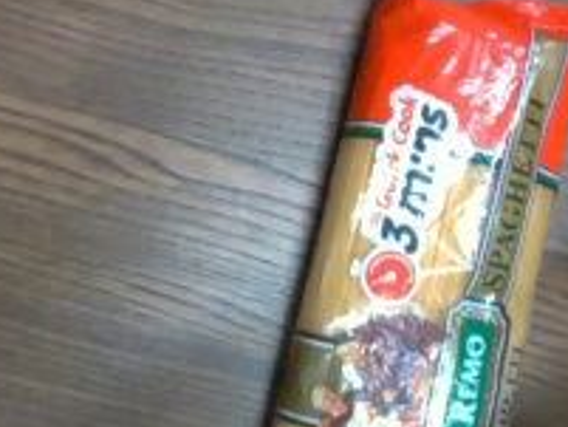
If I'm looking through this camera, how far away is the point at (275, 210) in inches? Leave out the unit. Answer: 13.7
At what distance from the camera does the point at (546, 301) appear in inches? Leave out the unit. Answer: 14.1
How far does the point at (312, 241) lie from the point of view of this shot in inches? Leave out the unit. Answer: 13.7
Find the real distance, not the image one, between the point at (275, 210) and the point at (170, 272). (in inches) Leave out the unit. Answer: 1.8
